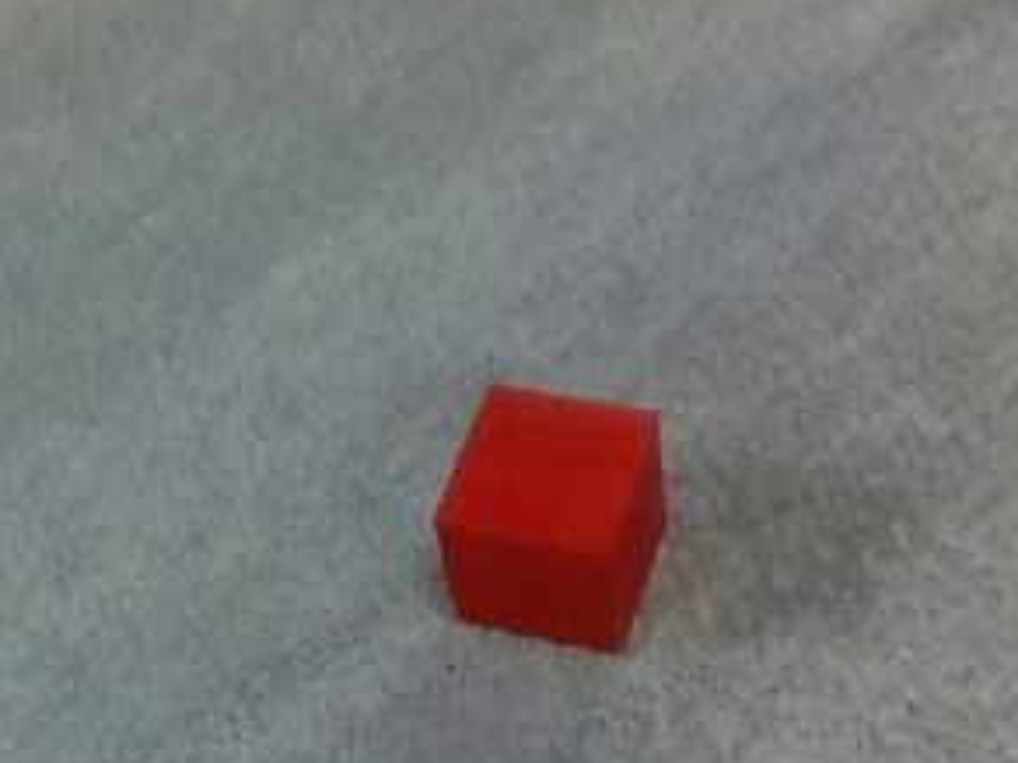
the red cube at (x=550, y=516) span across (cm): 5.1
